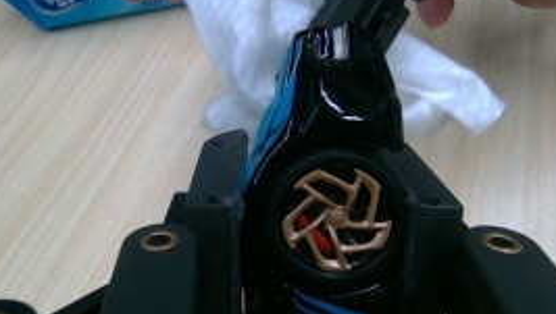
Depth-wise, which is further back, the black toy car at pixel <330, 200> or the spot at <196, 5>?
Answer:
the spot at <196, 5>
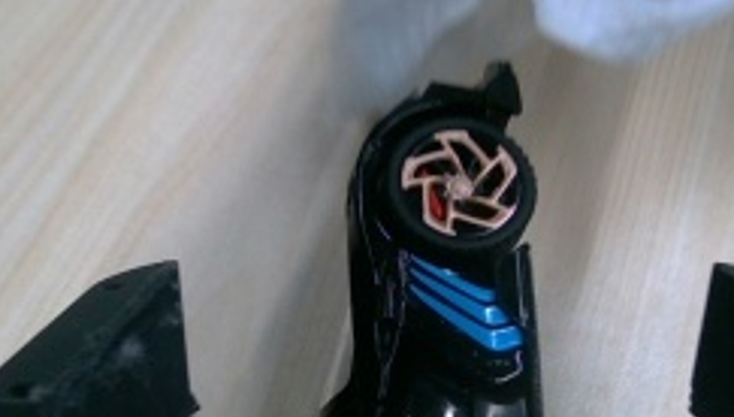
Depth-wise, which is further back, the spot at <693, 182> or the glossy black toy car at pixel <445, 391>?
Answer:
the spot at <693, 182>
